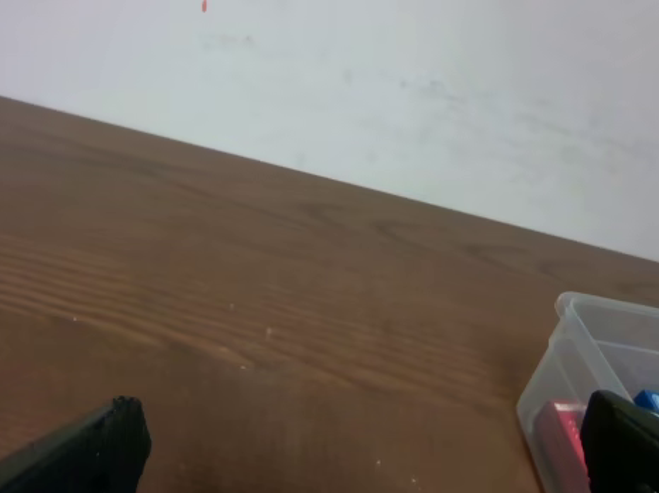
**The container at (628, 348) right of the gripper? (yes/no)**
yes

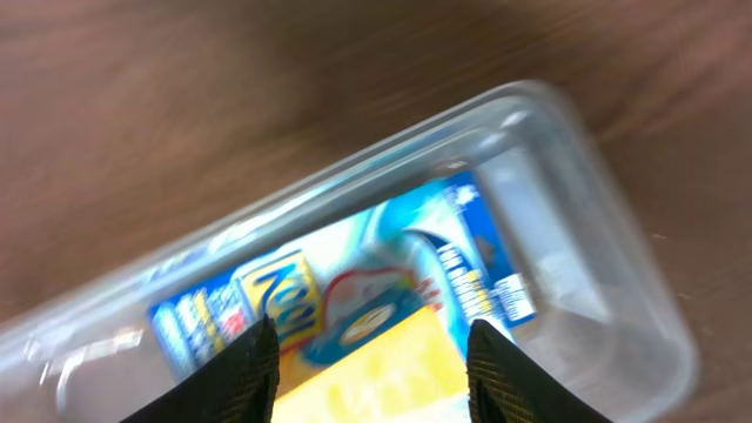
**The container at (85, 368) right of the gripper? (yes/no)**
no

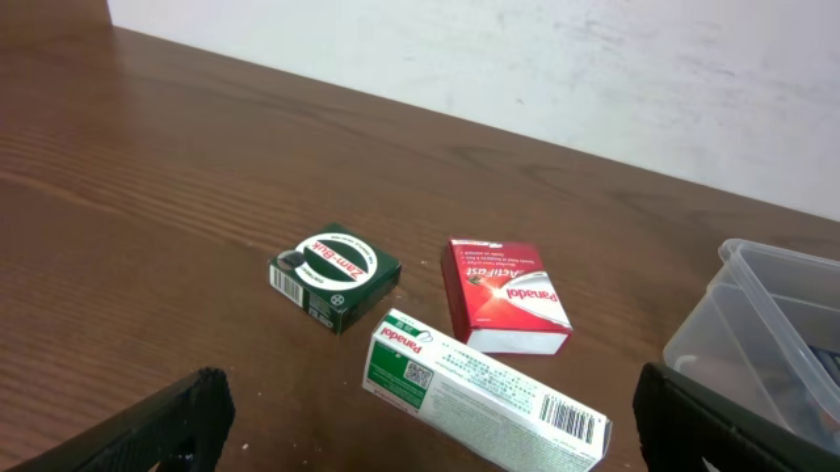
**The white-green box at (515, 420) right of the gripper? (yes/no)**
yes

